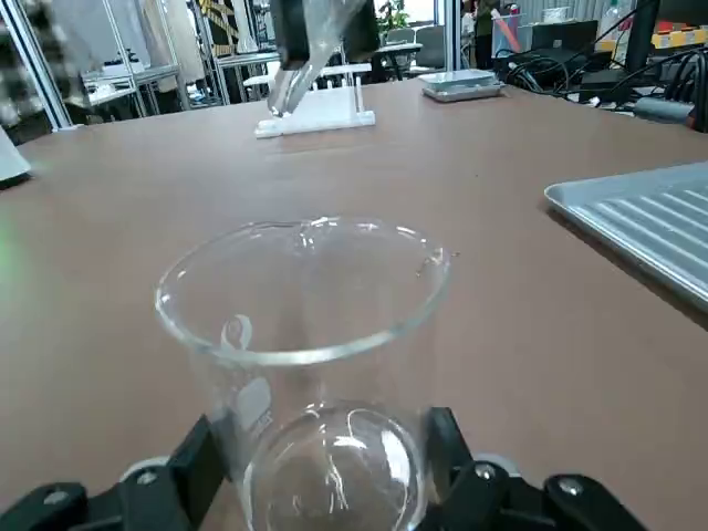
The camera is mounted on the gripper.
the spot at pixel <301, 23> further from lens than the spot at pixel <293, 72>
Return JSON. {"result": false}
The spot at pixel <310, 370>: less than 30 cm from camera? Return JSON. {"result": true}
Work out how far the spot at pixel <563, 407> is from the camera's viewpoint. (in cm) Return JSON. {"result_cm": 18.8}
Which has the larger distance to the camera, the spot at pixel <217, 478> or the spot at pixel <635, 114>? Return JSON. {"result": "spot at pixel <635, 114>"}
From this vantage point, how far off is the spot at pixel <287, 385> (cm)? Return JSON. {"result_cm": 14.5}
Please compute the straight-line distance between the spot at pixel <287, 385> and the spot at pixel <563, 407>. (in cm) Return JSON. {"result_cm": 12.5}
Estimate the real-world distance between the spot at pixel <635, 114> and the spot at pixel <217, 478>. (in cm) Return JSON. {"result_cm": 75.8}
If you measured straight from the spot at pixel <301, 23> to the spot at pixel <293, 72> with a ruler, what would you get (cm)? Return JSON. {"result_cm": 4.2}
